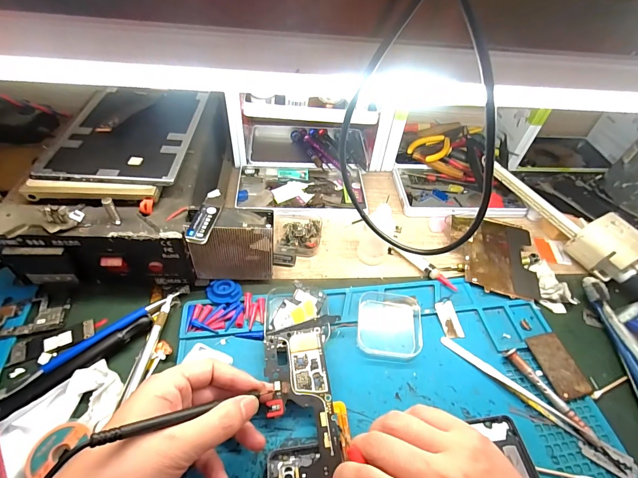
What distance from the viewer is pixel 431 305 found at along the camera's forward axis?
1.199ft

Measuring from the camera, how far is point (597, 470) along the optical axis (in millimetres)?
275

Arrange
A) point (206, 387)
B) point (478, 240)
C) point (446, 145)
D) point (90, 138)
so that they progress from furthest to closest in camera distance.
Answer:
point (446, 145), point (478, 240), point (90, 138), point (206, 387)

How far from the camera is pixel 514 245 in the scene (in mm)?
425

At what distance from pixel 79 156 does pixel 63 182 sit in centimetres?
3.3

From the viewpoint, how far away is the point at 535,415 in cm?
30.1

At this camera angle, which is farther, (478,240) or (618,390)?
(478,240)

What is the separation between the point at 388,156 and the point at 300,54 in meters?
0.19

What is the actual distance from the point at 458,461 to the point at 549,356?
0.20m

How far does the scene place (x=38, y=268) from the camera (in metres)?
0.31

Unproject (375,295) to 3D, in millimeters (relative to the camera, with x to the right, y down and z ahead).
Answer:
(62, 61, 365)

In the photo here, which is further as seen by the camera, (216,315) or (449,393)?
(216,315)

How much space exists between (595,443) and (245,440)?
292mm

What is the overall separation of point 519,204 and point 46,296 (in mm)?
598

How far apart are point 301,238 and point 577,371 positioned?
1.024 feet

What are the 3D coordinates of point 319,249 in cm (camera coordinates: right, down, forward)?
(0.2, 1.3, 41.5)

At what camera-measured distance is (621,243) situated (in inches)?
14.94

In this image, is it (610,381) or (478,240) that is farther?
(478,240)

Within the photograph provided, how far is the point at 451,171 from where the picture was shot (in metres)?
0.50

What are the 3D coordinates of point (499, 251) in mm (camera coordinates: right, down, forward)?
(224, 16, 413)

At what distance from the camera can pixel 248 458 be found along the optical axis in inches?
10.45

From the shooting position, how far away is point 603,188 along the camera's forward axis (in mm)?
505

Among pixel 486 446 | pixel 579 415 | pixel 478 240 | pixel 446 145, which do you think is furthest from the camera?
pixel 446 145
